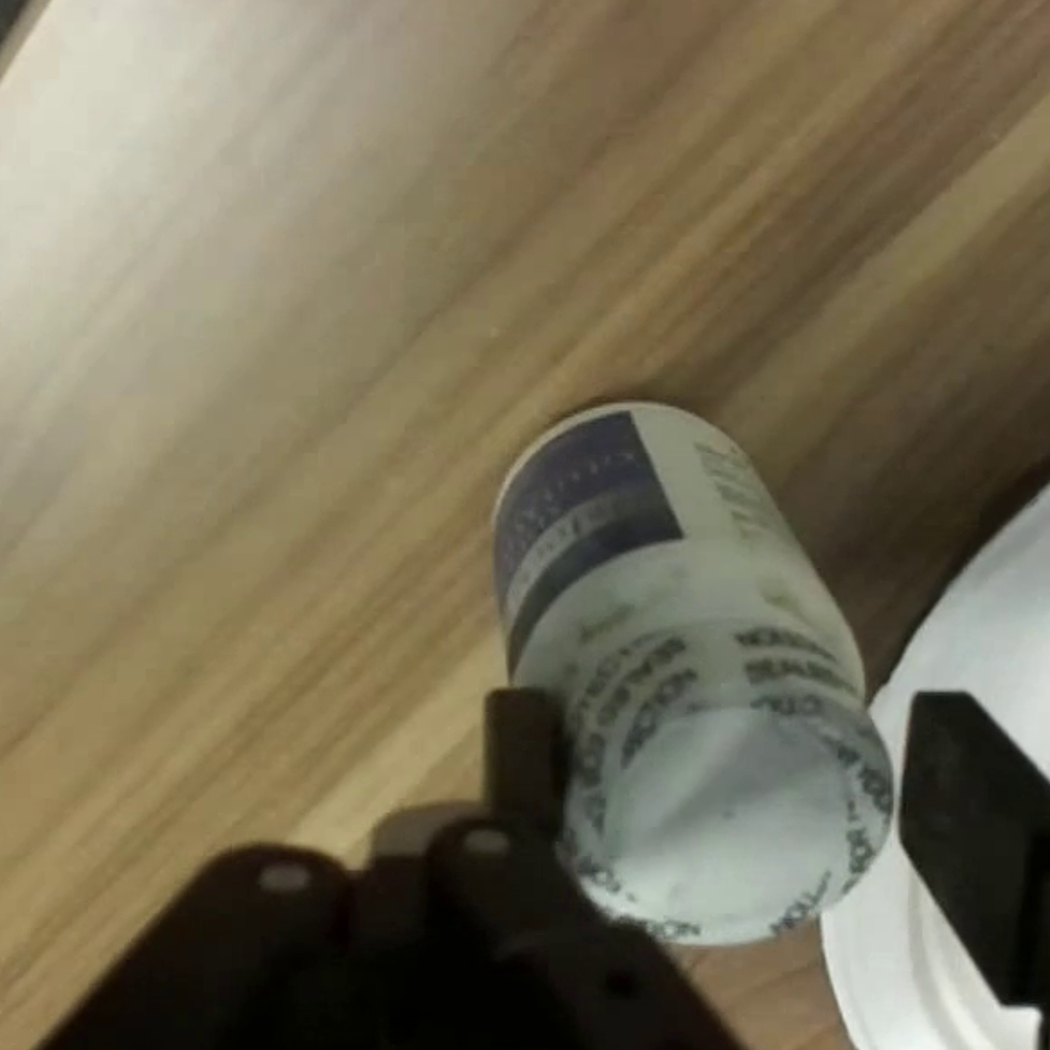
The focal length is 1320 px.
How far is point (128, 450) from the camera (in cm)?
22.7
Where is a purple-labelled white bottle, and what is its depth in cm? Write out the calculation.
Pixel: (669, 558)
Edge pixels: (563, 710), (844, 620)
Span in the image = sqrt((844 - 563)^2 + (710 - 620)^2) = 295 px
Actual span: about 3.6 cm
Depth = focal length * actual span / span in the image = 1320 * 3.6 / 295 = 16.1 cm
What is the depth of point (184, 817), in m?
0.264
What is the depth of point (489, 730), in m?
0.153
